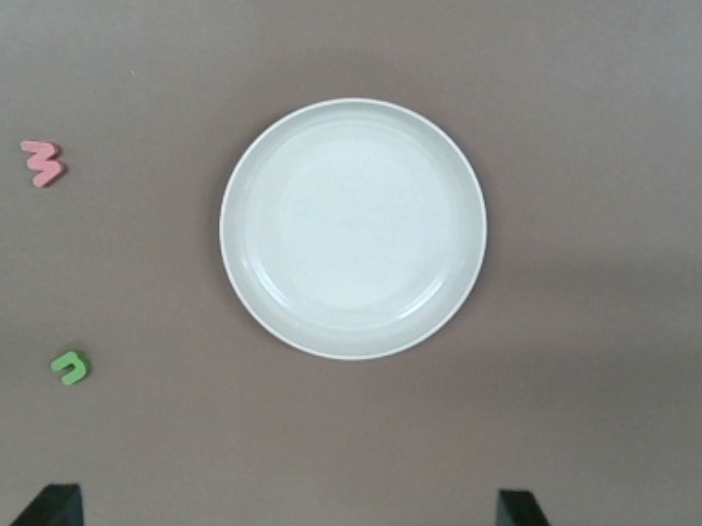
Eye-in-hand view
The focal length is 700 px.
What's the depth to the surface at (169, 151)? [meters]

0.532m

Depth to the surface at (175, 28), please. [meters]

0.511m

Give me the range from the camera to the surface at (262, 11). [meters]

0.509m

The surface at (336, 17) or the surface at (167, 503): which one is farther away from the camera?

the surface at (167, 503)

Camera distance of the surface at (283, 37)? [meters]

0.514m

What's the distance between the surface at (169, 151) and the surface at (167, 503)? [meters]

0.299m

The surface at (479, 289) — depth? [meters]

0.559m

